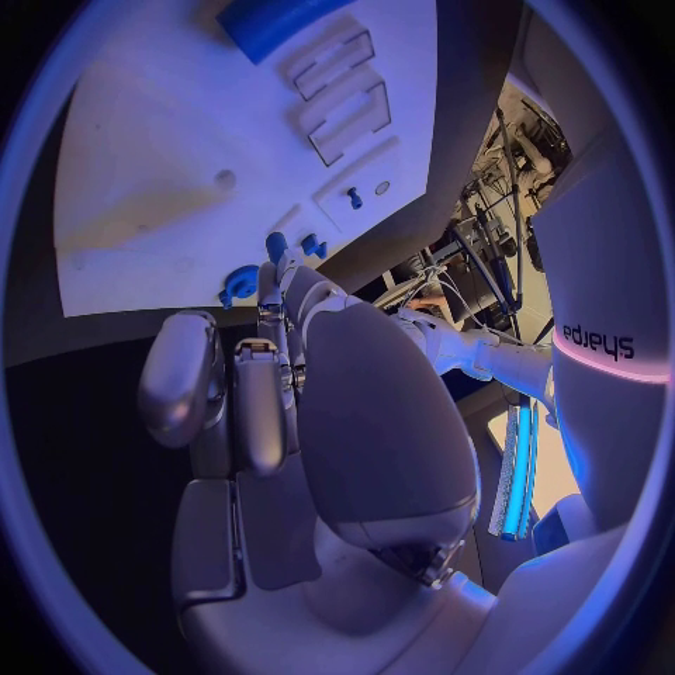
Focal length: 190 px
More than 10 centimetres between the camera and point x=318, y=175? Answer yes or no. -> Yes.
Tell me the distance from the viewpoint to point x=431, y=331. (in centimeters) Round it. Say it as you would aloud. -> Thirty-four centimetres.
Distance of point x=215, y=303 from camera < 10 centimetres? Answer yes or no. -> No.
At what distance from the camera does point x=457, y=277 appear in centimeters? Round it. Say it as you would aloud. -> One hundred thirty-six centimetres.
